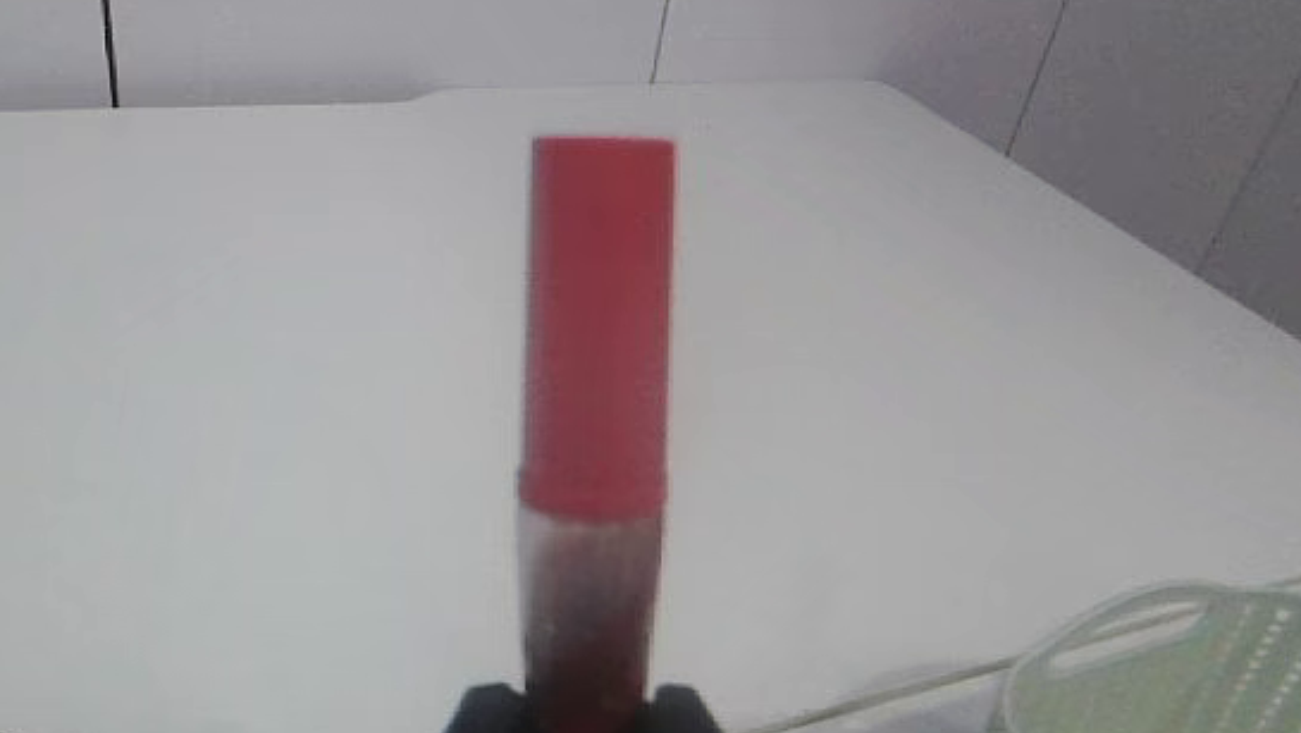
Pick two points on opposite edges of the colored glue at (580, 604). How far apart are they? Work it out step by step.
Real span ~ 1.1 cm
Opposite edges: (523, 603), (652, 607)
Span in pixels = sqrt((652 - 523)**2 + (607 - 603)**2) = 129 px
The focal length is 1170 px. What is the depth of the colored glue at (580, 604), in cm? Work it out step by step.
Distance from the camera = focal length * real span / span in pixels = 1170 * 1.1 / 129 = 10.0 cm
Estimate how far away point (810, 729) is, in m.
0.409
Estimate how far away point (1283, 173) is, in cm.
122.0
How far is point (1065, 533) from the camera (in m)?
0.521
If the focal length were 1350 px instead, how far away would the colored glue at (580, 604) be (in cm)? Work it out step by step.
Distance from the camera = focal length * real span / span in pixels = 1350 * 1.1 / 129 = 11.5 cm
